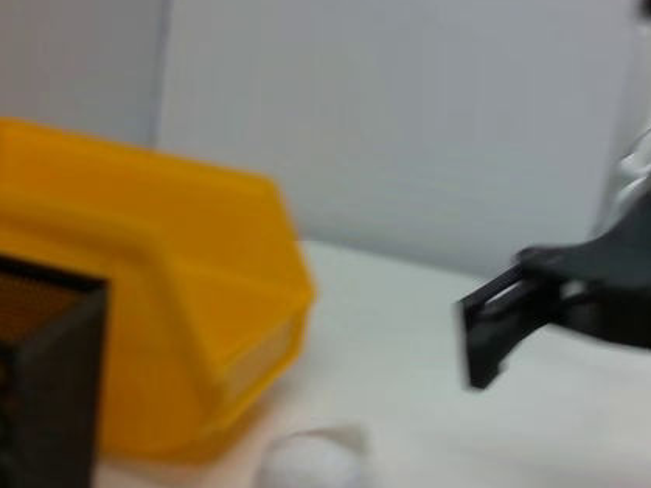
Relative to the camera, the point at (353, 313) sits at a depth of 68.6 centimeters.
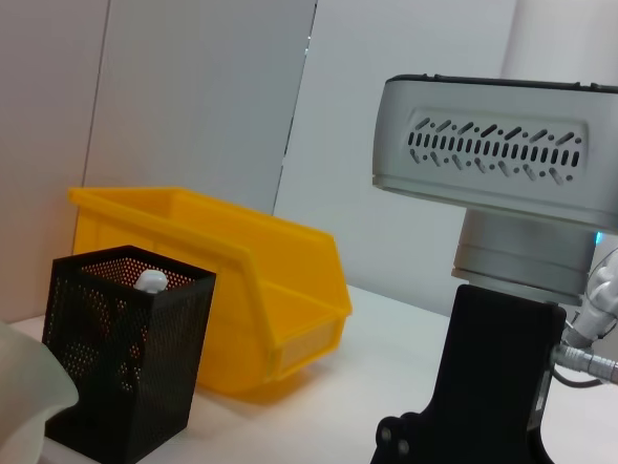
Relative to the camera, the pen holder at (123, 362) sits at a depth of 36.0 centimeters.
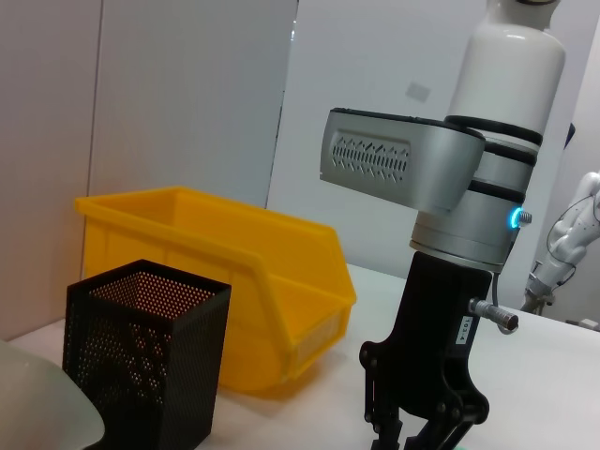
Relative to the camera, the trash can at (196, 358) sits at a depth of 34.5 centimeters.
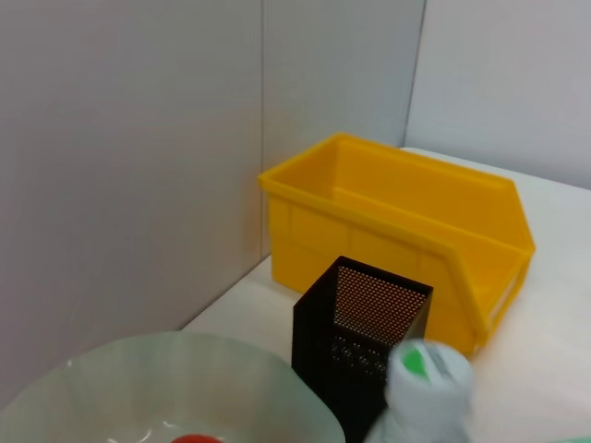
Relative to the camera, the pen holder at (365, 323) sits at a depth of 42.2 centimeters.
